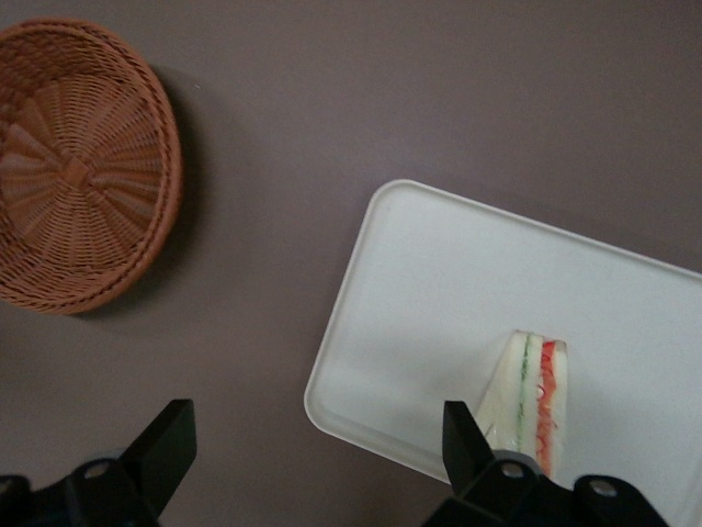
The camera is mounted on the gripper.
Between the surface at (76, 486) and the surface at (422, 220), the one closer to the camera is the surface at (76, 486).
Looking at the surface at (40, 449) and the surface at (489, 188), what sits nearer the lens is the surface at (489, 188).
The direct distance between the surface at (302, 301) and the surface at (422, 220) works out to 5.8 in.
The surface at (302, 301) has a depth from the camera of 17.4 in.
